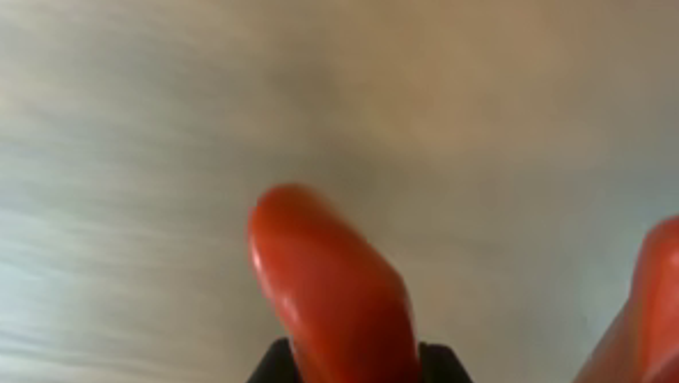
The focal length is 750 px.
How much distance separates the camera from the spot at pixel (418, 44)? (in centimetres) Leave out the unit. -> 17.0
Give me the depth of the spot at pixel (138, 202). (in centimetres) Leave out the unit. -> 19.4
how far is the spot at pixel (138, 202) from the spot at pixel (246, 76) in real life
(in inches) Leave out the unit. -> 1.8
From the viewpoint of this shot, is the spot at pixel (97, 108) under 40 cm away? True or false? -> true
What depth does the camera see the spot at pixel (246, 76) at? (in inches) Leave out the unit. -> 7.0
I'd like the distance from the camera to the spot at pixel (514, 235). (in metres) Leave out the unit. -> 0.187
